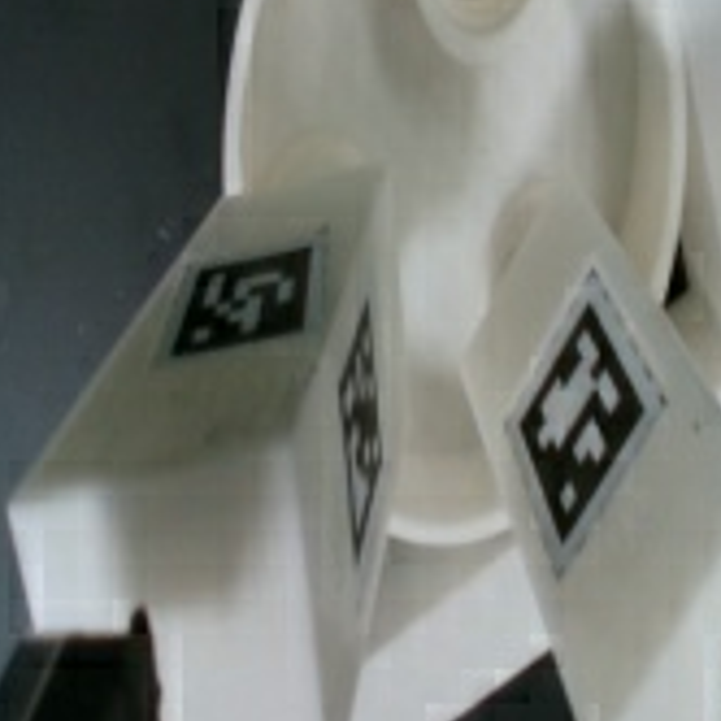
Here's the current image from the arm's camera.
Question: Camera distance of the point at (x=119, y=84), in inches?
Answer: I'd say 6.8 in.

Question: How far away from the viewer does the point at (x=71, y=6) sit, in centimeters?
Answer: The depth is 16.8 cm.

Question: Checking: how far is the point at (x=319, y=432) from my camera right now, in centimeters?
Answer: Maybe 9.5 cm.

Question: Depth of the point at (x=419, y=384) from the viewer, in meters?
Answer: That's 0.180 m.

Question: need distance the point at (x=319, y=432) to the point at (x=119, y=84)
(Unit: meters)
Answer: I get 0.104 m.

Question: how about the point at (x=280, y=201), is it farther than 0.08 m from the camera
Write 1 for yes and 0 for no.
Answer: 1

